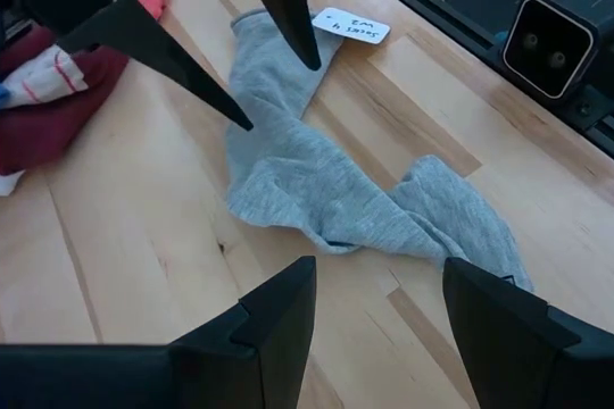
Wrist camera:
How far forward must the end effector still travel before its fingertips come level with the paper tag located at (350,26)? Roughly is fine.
Looks like 18 cm.
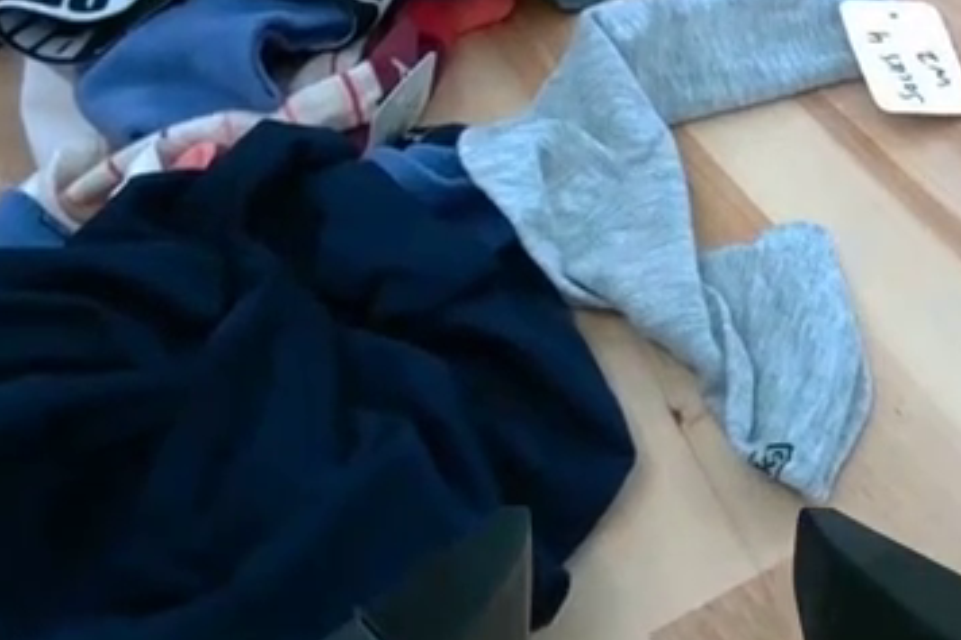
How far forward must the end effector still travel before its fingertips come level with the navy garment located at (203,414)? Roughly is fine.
Looks like 9 cm.
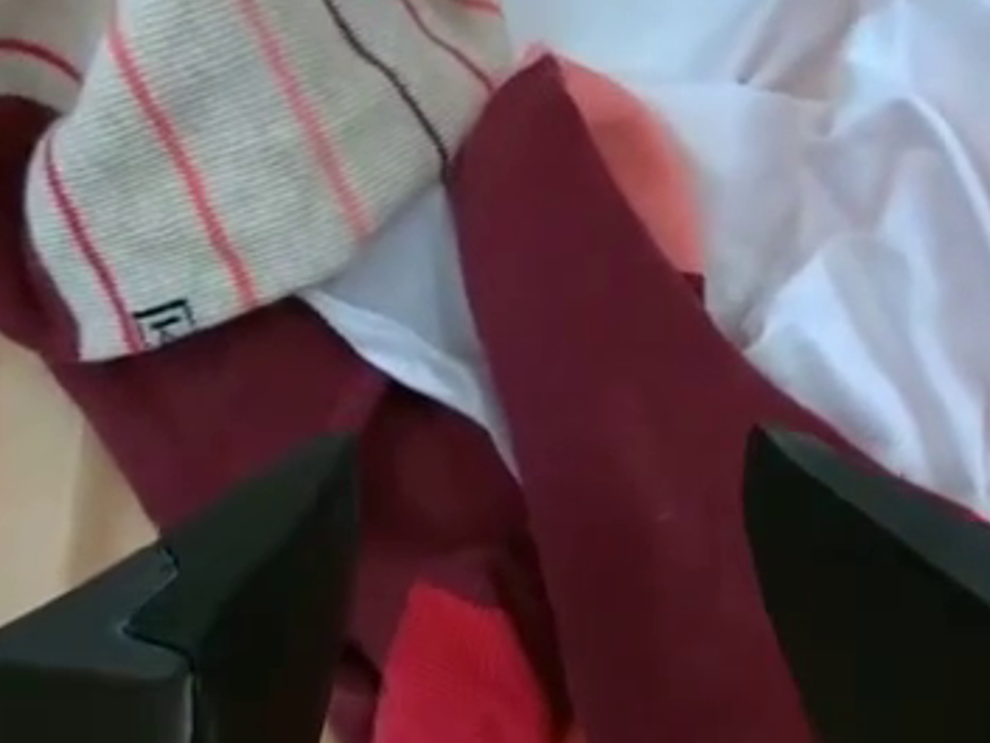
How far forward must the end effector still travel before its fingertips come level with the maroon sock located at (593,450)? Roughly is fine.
Looks like 3 cm.
